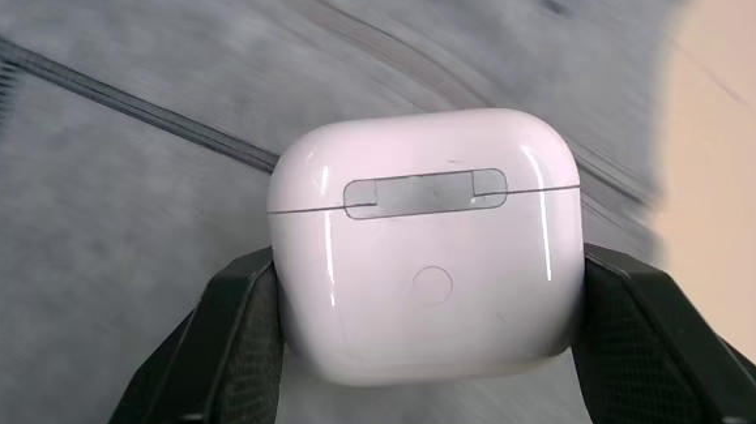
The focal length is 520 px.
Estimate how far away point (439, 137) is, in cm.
8.6
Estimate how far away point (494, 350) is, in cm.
8.3
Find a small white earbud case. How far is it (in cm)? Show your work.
Pixel: (427, 230)
Edge pixels: (275, 260), (582, 234)
Apparent size = √((582 - 275)² + (260 - 234)²) = 308 px
Physical size ≈ 5.1 cm
Distance from the camera = focal length · physical size / apparent size = 520 · 5.1 / 308 = 8.6 cm
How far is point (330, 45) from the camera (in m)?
0.144
